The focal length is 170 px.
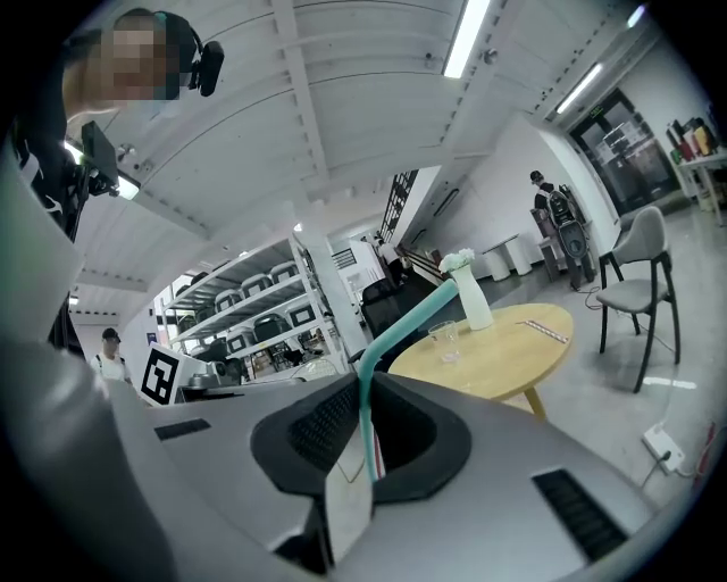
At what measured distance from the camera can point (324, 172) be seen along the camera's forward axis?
1978 millimetres

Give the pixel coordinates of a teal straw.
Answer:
(409, 321)

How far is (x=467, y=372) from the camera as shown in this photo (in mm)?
358

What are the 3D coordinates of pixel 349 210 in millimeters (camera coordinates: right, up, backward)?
(-730, 3496, -7217)

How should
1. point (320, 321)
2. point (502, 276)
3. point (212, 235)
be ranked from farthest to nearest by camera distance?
point (502, 276) > point (212, 235) > point (320, 321)

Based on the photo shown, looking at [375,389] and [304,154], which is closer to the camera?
[375,389]

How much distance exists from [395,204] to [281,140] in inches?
176.27

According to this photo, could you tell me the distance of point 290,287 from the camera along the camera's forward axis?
1.576 metres

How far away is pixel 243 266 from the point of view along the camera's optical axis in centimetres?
159.6

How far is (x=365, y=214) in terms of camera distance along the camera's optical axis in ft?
24.081

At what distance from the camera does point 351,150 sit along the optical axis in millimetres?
1948

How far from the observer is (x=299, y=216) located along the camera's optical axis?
6.699ft

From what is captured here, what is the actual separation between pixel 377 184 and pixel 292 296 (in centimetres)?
720.3

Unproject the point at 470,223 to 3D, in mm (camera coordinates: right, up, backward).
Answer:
(2669, 1683, -3816)

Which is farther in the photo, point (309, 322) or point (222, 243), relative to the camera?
point (222, 243)

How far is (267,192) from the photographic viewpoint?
2030mm

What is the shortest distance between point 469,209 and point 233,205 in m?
4.822

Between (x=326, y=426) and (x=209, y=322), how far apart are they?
2078 mm
